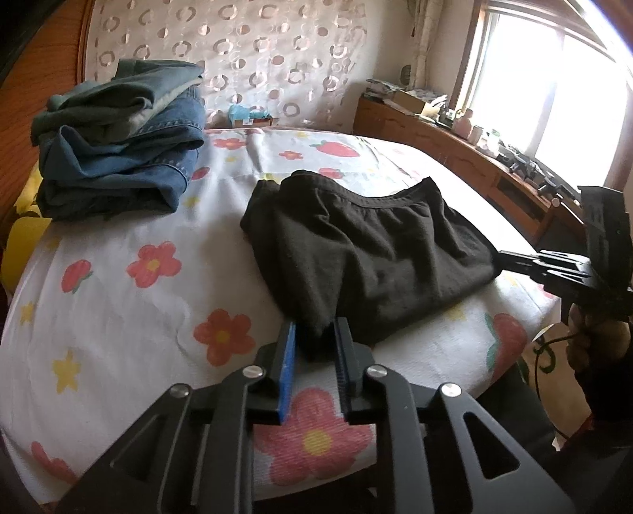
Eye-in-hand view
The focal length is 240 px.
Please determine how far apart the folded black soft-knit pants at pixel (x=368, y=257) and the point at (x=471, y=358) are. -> A straight line from the folded black soft-knit pants at pixel (x=368, y=257) to the point at (x=471, y=358) would be 4.2 inches long.
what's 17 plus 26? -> 43
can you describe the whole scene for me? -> it's a bedroom-like space with a bright window on the right and a patterned curtain or panel at the back. a dark garment and a pile of folded clothes sit on a white sheet printed with flowers, fruit and stars. black gripper jaws come in from the bottom, and a wooden cabinet cluttered with small items runs along the window side.
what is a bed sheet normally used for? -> covering a mattress
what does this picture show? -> a gripper is reaching toward a dark garment on a bed covered with a flower-print sheet, with a stack of folded clothes nearby.
